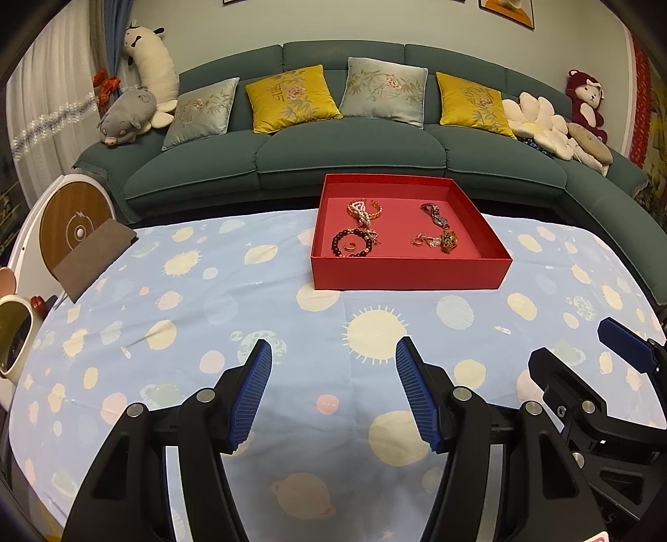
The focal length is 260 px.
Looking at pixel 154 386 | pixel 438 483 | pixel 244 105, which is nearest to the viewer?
pixel 438 483

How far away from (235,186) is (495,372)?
0.972 metres

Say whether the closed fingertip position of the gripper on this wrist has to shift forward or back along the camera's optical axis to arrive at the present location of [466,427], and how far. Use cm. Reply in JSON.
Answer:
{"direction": "back", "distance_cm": 7.2}

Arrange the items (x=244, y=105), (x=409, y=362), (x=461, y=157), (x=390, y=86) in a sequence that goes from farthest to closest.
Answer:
(x=244, y=105)
(x=390, y=86)
(x=461, y=157)
(x=409, y=362)

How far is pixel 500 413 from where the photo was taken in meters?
0.065

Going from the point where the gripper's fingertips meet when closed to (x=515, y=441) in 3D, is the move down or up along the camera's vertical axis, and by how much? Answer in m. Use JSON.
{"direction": "down", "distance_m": 0.017}

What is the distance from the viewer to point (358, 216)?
0.405 metres

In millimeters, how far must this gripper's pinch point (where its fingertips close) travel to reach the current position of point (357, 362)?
114

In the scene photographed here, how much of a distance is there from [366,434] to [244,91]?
153.1cm

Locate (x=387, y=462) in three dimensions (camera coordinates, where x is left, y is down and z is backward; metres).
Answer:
(-0.041, 0.144, -0.165)

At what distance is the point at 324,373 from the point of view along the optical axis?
227mm

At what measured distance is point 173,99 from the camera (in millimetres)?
1110

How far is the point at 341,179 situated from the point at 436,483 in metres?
0.455

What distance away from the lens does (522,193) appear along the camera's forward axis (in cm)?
84.8

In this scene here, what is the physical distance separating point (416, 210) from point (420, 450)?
1.233 feet

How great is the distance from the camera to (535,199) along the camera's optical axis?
0.866 meters

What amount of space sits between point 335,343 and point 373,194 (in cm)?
30.9

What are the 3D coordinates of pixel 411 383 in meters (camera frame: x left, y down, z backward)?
(-0.030, 0.041, -0.094)

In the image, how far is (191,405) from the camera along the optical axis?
6.6cm

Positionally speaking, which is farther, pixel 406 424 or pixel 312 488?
pixel 406 424

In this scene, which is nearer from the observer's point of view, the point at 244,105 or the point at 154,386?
the point at 154,386

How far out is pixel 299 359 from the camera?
9.41 inches

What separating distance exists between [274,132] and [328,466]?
4.012 feet

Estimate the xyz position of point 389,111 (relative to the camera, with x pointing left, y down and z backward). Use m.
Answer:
(-0.259, -0.799, -1.020)

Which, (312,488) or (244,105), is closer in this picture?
(312,488)

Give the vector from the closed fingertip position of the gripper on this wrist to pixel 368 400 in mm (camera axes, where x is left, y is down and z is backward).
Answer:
(-29, 69, -76)

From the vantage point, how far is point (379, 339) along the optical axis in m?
0.252
